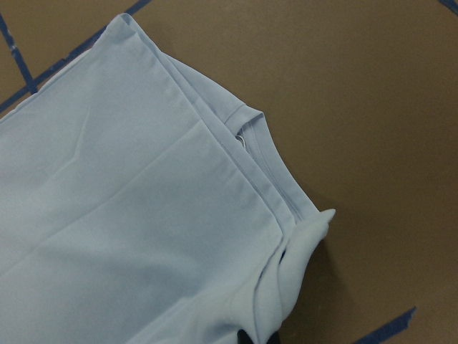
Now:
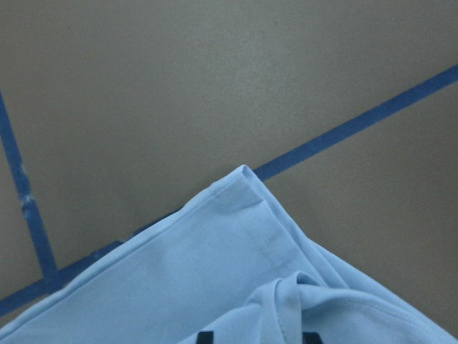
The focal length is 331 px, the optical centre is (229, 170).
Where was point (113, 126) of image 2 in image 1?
[54, 0]
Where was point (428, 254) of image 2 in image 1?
[218, 35]
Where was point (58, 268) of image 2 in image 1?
[33, 78]
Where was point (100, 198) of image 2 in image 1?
[51, 39]
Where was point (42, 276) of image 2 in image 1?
[26, 84]
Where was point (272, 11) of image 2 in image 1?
out of view
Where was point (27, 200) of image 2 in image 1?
[13, 48]
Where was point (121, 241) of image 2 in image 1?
[64, 59]
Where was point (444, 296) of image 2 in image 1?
[224, 54]
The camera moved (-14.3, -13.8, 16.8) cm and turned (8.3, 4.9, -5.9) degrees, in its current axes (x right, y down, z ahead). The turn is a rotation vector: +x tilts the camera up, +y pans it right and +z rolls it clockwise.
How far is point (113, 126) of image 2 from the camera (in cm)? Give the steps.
Match in image 1: (54, 0)
Lens distortion: small
Without the rotation = (54, 0) rotated by (-8.3, -4.9, 5.9) degrees = (45, 33)
Disparity in y = 33 − 126 = -93 px
Pixels from centre = 33 − 170 = -137 px
Depth = (focal length × move down − pixels from centre × move ahead) / disparity = (331 × (-13.8) − (-137) × 16.8) / (-93) = (-4567.8 − (-2301.6)) / (-93) = -2266.2 / (-93) = 24.4 cm
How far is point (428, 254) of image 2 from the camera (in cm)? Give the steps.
Match in image 1: (218, 35)
Lens distortion: small
Without the rotation = (218, 35) rotated by (-8.3, -4.9, 5.9) degrees = (202, 86)
Disparity in x = 202 − 428 = -226 px
Pixels from centre = 202 − 229 = -27 px
Depth = (focal length × move right − pixels from centre × move ahead) / disparity = (331 × (-14.3) − (-27) × 16.8) / (-226) = (-4733.3 − (-453.6)) / (-226) = -4279.7 / (-226) = 18.9 cm
